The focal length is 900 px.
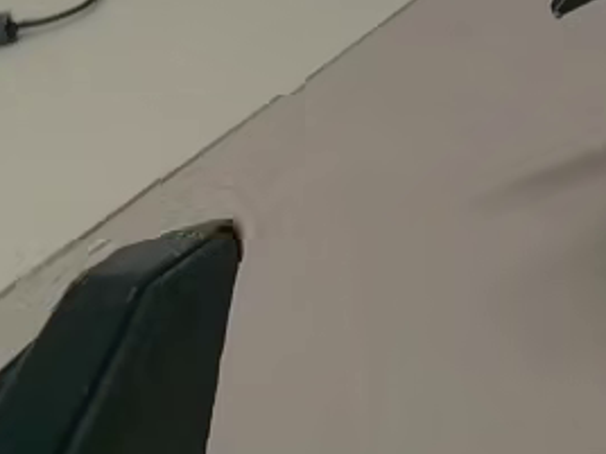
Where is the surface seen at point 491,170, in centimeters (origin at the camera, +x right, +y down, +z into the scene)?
(8.1, -2.4, 37.7)

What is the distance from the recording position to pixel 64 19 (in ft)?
1.94

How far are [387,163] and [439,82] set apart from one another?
0.265 feet

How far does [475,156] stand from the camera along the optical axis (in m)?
0.39

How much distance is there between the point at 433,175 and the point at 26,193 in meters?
0.18

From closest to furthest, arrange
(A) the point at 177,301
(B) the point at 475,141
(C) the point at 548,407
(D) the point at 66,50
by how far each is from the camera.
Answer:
1. (A) the point at 177,301
2. (C) the point at 548,407
3. (B) the point at 475,141
4. (D) the point at 66,50

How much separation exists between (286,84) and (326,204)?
121 millimetres

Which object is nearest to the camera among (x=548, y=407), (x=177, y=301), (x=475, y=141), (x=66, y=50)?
(x=177, y=301)

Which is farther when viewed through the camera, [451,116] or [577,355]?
[451,116]

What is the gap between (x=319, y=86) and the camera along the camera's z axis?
18.50 inches

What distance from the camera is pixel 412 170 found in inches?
15.29

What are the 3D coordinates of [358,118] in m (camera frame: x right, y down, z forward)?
(0.027, -0.053, 0.437)

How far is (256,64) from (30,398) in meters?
0.45

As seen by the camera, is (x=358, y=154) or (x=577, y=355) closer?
(x=577, y=355)

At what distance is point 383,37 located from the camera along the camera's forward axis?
50.8cm

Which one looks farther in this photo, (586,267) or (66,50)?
(66,50)

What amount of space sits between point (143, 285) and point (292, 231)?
0.28 meters

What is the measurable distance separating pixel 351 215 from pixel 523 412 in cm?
13.0

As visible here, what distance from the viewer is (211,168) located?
420 mm

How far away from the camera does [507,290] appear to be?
0.31m

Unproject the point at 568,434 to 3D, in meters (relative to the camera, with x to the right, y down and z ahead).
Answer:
(0.076, 0.060, 0.250)

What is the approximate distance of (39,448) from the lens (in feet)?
0.22

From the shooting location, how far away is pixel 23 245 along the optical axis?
15.46 inches
